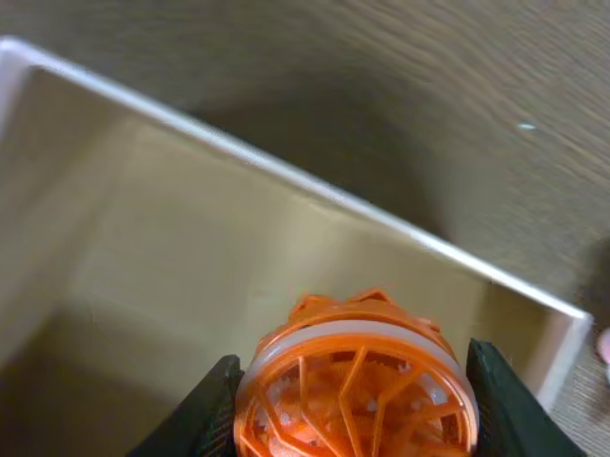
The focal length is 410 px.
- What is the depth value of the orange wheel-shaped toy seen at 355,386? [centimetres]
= 7.8
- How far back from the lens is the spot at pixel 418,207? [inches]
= 8.8
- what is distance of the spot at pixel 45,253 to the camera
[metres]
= 0.221
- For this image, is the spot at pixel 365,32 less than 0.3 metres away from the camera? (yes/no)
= yes
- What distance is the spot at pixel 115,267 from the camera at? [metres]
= 0.221
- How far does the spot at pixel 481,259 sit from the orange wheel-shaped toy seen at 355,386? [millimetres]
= 172
